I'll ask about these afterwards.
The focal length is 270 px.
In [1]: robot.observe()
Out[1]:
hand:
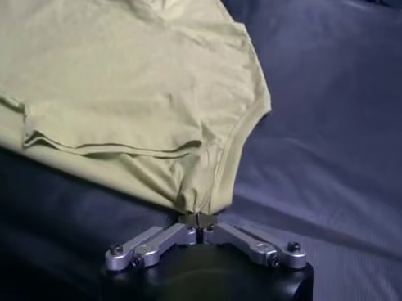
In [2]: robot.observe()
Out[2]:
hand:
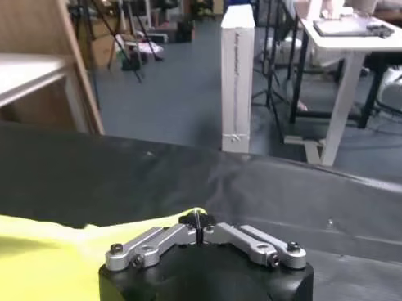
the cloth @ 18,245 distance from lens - 0.25 m
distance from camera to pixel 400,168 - 1.69 m
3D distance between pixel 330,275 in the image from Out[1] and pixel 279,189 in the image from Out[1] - 0.09 m
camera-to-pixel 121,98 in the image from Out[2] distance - 2.81 m
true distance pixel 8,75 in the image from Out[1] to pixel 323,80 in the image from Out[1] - 0.41 m
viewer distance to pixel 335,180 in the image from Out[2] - 0.39 m
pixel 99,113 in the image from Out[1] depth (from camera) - 0.29 m
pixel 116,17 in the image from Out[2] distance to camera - 4.11 m
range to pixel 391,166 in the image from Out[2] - 1.71 m
